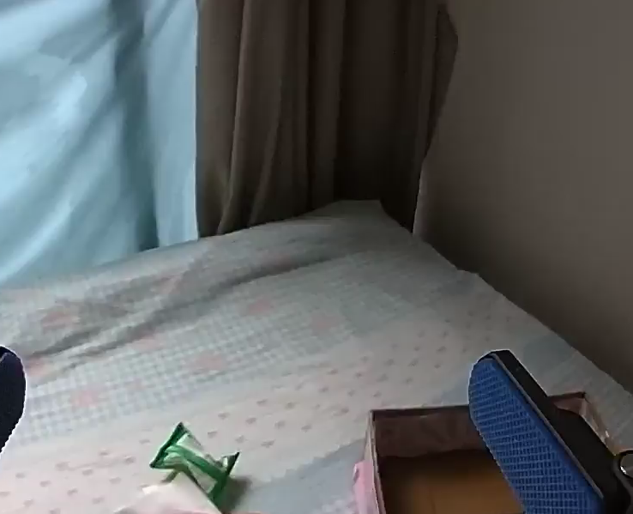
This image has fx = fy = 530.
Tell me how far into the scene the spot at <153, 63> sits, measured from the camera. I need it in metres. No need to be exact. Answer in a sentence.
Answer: It's roughly 1.04 m from the lens.
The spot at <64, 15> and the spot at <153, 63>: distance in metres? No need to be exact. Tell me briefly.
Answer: Best guess: 0.23 m.
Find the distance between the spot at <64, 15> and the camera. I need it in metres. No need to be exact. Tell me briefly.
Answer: Looks like 0.89 m.
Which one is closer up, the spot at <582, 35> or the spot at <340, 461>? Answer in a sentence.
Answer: It looks like the spot at <340, 461> is nearer.
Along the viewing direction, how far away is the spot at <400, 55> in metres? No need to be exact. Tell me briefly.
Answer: Roughly 1.15 m from the viewpoint.
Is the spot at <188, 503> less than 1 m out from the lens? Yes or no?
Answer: Yes
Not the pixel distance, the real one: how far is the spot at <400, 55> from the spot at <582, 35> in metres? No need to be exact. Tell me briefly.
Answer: About 0.45 m.
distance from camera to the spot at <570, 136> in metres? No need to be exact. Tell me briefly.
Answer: 0.93 m or so.
